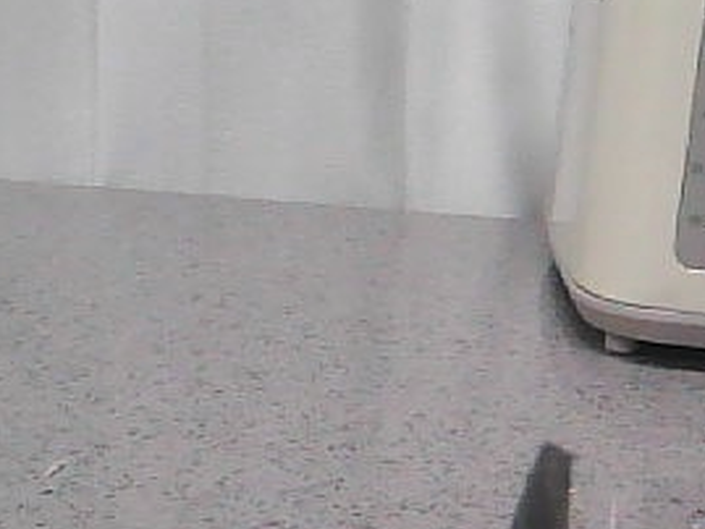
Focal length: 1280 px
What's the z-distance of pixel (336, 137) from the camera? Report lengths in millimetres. 769
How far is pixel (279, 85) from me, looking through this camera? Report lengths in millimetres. 764
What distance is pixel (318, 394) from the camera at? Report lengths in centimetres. 47.0
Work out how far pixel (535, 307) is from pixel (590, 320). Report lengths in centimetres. 6.7
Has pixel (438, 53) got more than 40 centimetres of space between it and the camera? Yes.
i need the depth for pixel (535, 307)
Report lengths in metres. 0.588
